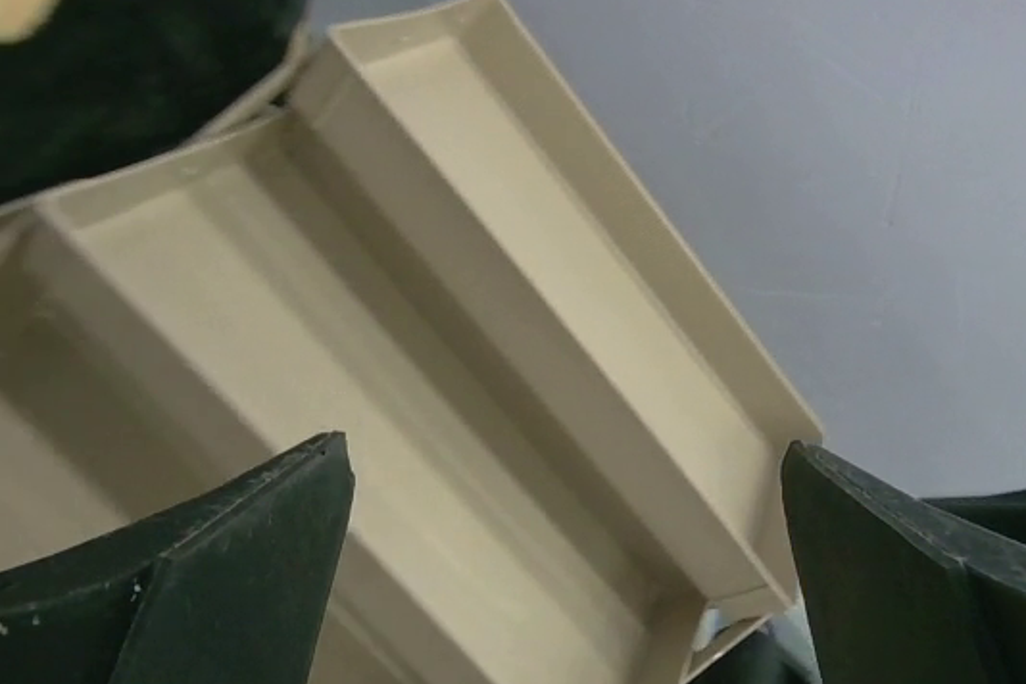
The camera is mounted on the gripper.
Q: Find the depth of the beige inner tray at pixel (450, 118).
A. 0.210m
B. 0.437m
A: B
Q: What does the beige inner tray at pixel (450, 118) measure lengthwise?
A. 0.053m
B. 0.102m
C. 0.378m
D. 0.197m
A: C
